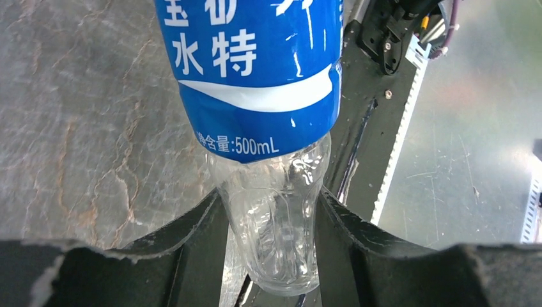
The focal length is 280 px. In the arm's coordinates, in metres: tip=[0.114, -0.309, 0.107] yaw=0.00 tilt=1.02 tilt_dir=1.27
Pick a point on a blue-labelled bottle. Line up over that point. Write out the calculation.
Blue-labelled bottle: pixel (253, 49)
Where the gripper would land: (271, 188)
Offset right in the image ≈ -0.037 m
Offset up in the image ≈ 0.042 m
Image right, in the arm's axes = (cos(yaw), sin(yaw)) = (cos(0.00), sin(0.00)) = (1.000, 0.000)
Image up, in the arm's axes = (-sin(yaw), cos(yaw)) = (0.000, 1.000)
Move = offset right · image right + offset up · image up = -0.037 · (1.000, 0.000) + 0.042 · (0.000, 1.000) = (-0.037, 0.042) m
Goal = tip + move = (0.114, -0.309) + (-0.037, 0.042) = (0.077, -0.267) m
Distance to move = √((-0.037)² + 0.042²) = 0.056 m
Already lined up (within 0.02 m)? 0.056 ≥ 0.02, so no
